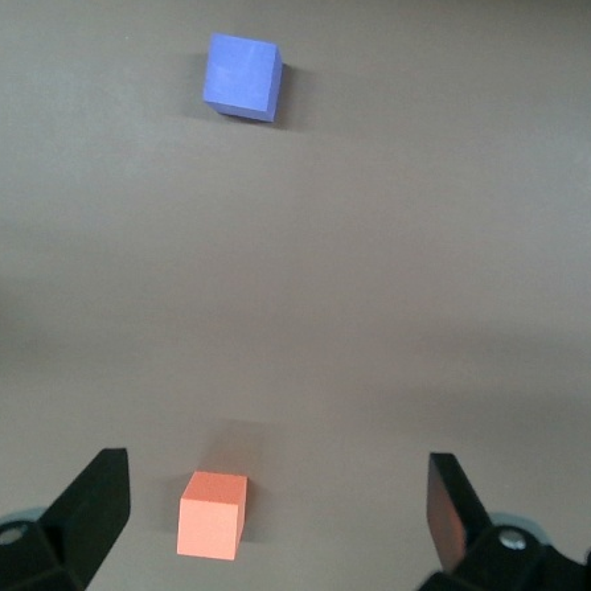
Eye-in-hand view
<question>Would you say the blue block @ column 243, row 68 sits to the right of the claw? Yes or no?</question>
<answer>no</answer>
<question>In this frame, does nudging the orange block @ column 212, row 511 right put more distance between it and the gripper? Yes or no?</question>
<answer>no</answer>
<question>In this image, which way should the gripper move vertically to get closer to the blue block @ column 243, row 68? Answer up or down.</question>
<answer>up</answer>
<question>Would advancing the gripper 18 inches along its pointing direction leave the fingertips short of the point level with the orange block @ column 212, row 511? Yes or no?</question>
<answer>no</answer>
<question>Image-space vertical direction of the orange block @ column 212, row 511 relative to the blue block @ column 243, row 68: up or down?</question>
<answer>down</answer>
